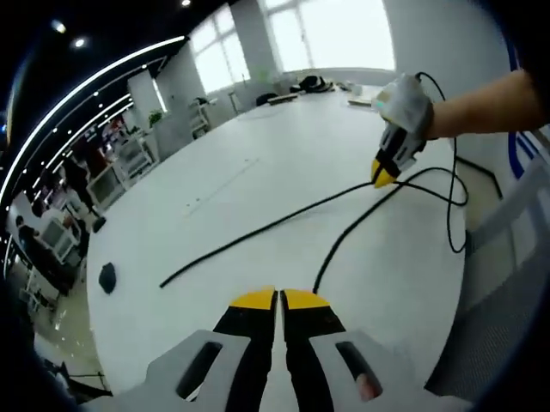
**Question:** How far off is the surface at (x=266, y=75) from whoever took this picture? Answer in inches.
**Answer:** Roughly 85.9 inches

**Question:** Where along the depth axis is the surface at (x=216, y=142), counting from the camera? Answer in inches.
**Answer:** Roughly 30.6 inches

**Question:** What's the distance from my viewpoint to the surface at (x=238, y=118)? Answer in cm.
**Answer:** Roughly 104.5 centimetres

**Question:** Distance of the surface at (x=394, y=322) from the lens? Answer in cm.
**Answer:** Roughly 16.6 centimetres

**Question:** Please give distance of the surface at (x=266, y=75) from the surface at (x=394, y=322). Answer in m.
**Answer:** Roughly 2.917 metres

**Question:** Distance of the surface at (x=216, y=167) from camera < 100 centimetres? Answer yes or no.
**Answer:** Yes

